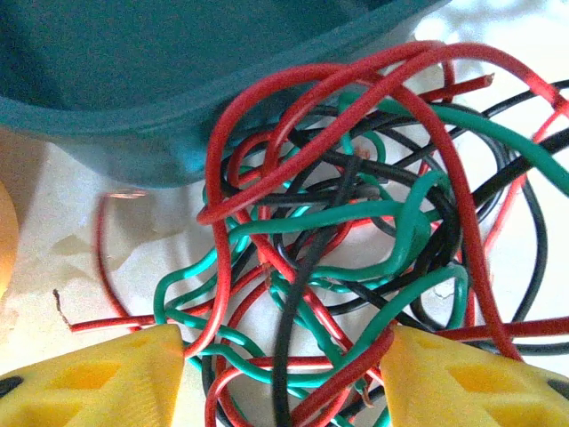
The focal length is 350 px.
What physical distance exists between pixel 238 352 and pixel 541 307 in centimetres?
12.1

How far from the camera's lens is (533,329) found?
0.072 m

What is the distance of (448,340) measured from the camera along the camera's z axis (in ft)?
0.262

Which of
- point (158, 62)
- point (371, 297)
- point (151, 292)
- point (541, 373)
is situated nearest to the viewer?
point (541, 373)

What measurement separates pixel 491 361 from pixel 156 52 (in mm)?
162

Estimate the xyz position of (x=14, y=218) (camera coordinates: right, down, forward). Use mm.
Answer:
(-89, 1, 116)

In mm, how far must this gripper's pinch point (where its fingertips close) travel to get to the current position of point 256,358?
21

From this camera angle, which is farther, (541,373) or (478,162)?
(478,162)

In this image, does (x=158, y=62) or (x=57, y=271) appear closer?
(x=57, y=271)

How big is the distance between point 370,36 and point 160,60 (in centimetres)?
10.0

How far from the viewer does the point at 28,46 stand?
14.2 centimetres

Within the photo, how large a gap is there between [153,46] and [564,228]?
0.643 feet

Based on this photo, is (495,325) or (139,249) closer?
(495,325)

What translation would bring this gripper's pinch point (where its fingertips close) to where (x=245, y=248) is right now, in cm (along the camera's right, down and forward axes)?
(-1.3, -2.3, 3.3)

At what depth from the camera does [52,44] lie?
146 mm

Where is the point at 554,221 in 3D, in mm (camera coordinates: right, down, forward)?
(120, 2, 150)

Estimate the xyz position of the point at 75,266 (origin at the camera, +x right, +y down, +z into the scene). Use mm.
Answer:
(-73, 18, 124)

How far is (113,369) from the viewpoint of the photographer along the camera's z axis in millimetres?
71

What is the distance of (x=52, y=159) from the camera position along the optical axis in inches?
5.32

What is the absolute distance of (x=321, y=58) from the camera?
8.4cm

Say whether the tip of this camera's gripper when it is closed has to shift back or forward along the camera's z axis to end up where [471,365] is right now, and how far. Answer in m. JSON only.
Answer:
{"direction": "back", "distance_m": 0.023}

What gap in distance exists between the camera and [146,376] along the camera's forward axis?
0.071 metres

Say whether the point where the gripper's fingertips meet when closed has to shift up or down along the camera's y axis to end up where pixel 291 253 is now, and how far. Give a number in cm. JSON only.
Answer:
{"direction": "up", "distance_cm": 2.2}

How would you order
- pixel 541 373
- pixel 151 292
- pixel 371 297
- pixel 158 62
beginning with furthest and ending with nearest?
pixel 158 62 > pixel 151 292 > pixel 371 297 > pixel 541 373

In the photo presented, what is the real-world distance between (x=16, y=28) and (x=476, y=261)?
0.613ft

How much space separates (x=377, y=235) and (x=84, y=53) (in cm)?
14.4

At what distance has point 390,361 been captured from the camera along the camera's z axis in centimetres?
8.7
